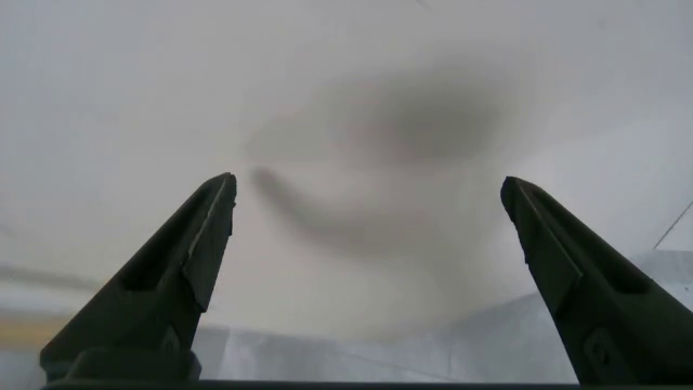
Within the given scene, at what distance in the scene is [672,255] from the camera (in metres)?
0.410

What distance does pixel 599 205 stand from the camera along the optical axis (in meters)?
0.324
